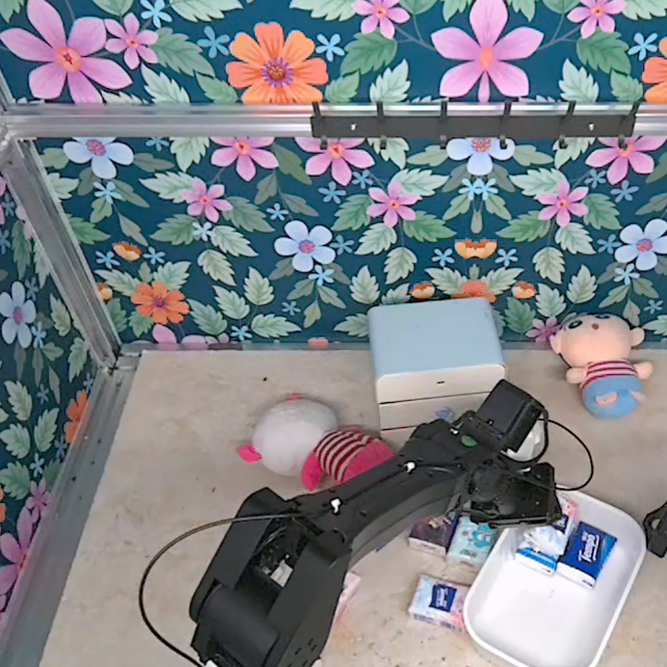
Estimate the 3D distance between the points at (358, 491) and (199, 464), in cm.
54.2
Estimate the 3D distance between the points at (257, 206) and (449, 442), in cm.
53.6
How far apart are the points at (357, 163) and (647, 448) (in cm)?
57.4
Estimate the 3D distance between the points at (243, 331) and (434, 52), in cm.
55.2
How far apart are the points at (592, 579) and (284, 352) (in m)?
0.617
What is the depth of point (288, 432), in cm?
102.9
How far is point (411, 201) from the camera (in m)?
1.063
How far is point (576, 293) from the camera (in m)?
1.190
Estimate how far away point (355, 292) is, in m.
1.185
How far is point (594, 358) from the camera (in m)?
1.130
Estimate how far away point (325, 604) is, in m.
0.555
